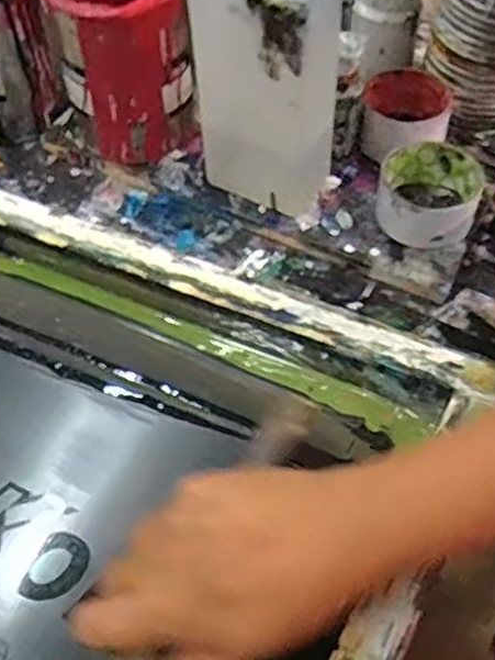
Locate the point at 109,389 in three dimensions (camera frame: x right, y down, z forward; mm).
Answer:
(-98, 42, 537)

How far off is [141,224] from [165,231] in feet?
0.078

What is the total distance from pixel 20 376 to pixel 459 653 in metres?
0.462

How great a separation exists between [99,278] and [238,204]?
0.142 m

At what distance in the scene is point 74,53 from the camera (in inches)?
24.35

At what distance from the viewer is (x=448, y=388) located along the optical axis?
46.5 centimetres

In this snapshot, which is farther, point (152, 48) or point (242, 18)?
point (152, 48)

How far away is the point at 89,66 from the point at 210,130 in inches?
4.25

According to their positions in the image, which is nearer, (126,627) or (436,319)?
(126,627)

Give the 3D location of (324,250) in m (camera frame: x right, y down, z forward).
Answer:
(0.065, -0.066, 0.630)

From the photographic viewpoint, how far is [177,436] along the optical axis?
0.509 metres

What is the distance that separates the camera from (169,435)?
509 mm

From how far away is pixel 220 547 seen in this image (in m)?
0.335

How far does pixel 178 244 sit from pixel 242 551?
1.213 feet

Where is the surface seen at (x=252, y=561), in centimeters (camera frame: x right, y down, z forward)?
(0.2, 10.3, 33.0)

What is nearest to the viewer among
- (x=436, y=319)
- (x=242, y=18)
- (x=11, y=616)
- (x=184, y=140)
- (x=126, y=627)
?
(x=126, y=627)

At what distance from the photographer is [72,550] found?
465mm

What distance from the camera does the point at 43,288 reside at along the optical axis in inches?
23.77

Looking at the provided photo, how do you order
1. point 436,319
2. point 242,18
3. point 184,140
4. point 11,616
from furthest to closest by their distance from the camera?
1. point 184,140
2. point 436,319
3. point 242,18
4. point 11,616

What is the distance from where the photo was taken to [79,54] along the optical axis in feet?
2.018

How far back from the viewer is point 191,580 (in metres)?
0.326

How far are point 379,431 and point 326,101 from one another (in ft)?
0.886

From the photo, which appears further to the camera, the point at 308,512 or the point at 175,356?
the point at 175,356
